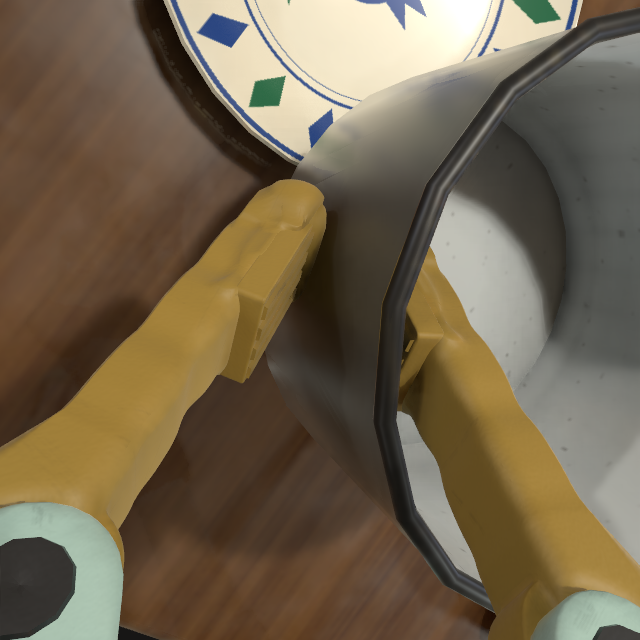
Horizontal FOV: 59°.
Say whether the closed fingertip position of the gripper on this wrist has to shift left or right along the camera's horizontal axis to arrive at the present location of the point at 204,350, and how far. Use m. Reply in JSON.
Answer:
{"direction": "left", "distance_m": 0.020}

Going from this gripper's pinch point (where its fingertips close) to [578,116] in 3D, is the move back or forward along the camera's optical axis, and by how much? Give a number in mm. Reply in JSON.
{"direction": "forward", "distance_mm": 44}

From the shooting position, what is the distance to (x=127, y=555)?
245 mm

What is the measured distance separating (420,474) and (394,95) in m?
0.124

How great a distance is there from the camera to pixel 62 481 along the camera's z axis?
63 millimetres

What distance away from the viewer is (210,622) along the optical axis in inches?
10.54

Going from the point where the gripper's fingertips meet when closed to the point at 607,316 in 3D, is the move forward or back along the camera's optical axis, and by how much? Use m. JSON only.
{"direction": "forward", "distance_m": 0.076}

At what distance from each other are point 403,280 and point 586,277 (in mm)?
151

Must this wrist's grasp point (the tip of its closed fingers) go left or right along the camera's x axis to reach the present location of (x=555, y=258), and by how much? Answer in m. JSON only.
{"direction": "right", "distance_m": 0.089}

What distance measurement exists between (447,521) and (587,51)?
128 millimetres

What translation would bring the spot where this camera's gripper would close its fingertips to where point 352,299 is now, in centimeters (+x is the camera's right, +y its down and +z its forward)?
(0.4, 1.4, -2.4)

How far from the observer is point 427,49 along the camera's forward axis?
23.9cm

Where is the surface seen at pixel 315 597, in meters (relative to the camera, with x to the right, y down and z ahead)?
(-0.002, 0.140, 0.287)

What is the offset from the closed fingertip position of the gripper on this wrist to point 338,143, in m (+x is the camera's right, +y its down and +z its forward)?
(0.003, -0.028, 0.011)

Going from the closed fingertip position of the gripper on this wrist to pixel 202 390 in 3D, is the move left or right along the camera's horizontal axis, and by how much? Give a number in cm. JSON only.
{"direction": "left", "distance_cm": 2.2}

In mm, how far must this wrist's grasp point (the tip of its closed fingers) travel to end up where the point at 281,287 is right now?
35

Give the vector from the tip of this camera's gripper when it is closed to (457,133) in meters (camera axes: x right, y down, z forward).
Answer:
(0.022, -0.015, -0.035)

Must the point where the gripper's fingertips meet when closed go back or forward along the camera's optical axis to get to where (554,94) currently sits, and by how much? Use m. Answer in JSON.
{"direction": "forward", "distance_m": 0.037}

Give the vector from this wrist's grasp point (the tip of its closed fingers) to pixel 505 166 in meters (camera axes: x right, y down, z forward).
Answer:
(0.063, -0.036, 0.066)

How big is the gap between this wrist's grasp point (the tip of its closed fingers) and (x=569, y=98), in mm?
95
